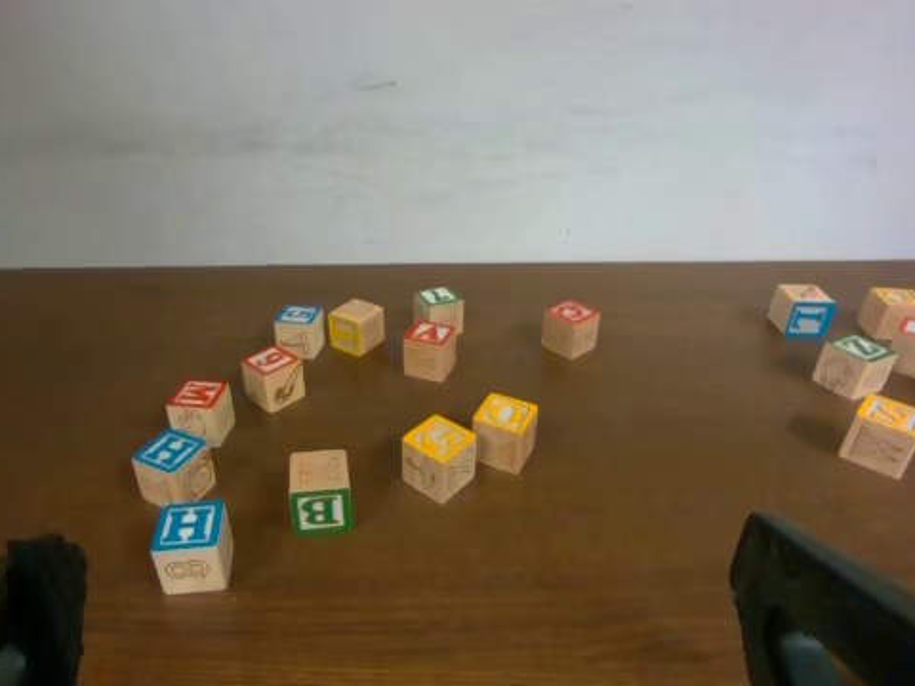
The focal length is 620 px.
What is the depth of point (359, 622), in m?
0.273
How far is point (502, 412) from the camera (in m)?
0.353
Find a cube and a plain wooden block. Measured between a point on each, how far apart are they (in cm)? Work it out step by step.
Cube: pixel (891, 425), depth ≈ 33.9 cm
Plain wooden block: pixel (856, 361), depth ≈ 40.0 cm
Difference across the image ≈ 4.4 cm
Depth difference = 40.0 - 33.9 = 6.1 cm
Total distance = √(difference across the image² + depth difference²) = √(4.4² + 6.1²) = 7.5 cm
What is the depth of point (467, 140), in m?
0.565
